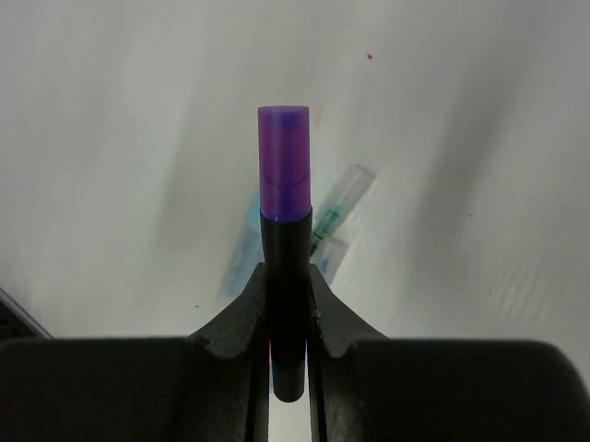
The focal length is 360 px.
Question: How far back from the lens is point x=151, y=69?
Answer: approx. 29.7 cm

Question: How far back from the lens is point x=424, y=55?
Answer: approx. 20.5 cm

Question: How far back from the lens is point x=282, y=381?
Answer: approx. 13.2 cm

